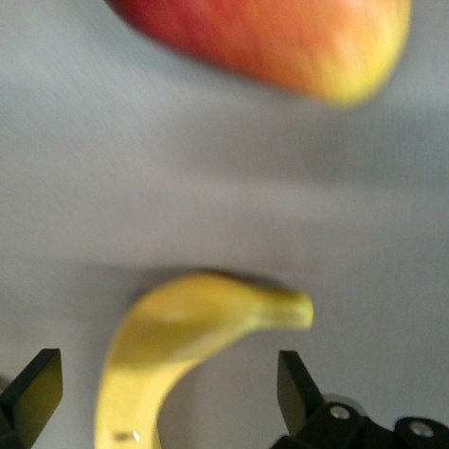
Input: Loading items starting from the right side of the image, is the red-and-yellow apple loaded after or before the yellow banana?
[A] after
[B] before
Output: [B]
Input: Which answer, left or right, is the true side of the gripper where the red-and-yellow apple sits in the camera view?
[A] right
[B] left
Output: [A]
